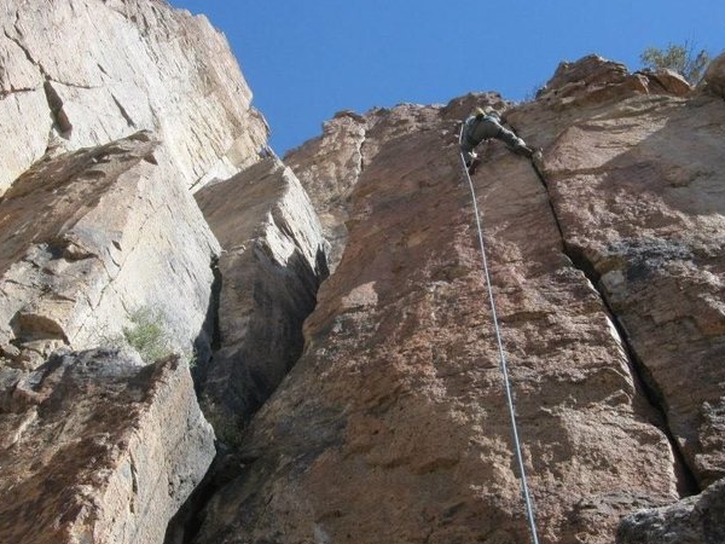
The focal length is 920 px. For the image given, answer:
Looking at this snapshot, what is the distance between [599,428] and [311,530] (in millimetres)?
2080

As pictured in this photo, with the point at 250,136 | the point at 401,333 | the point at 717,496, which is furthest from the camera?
the point at 250,136

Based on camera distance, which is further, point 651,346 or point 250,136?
point 250,136

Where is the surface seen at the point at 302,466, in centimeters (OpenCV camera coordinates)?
(-45, 147, 699)

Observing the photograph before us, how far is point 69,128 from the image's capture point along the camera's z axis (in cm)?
1405

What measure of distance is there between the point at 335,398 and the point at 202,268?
3560mm

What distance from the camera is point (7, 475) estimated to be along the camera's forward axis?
6191 millimetres

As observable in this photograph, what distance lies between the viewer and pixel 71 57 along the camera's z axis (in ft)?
50.4

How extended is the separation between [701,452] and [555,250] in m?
2.85

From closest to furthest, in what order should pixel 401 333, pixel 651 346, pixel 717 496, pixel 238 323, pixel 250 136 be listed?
pixel 717 496 → pixel 651 346 → pixel 401 333 → pixel 238 323 → pixel 250 136

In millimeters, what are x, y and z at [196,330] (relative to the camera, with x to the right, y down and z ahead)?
(-1740, 613, 9608)

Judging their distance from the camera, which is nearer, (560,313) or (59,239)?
(560,313)

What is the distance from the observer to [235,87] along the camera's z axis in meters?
24.3

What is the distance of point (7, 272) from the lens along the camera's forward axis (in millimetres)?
8205

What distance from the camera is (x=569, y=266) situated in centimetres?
797

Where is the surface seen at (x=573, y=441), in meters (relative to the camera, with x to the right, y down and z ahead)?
(1.39, 1.12, 6.10)

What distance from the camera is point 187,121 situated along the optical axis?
67.0 feet

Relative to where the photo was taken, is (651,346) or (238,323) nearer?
(651,346)

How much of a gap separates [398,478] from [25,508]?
247 centimetres

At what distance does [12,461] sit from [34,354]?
4.44 ft

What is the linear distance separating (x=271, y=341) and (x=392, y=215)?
203cm

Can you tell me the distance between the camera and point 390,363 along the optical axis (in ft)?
24.8

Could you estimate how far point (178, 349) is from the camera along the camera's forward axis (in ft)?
29.4
